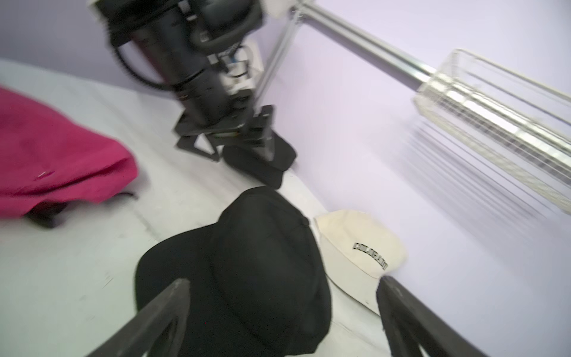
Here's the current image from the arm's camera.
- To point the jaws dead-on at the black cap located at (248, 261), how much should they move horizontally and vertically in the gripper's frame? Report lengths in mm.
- Move 39 millimeters to the left and 95 millimeters down.
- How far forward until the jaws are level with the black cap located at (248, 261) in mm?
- Approximately 99 millimeters.
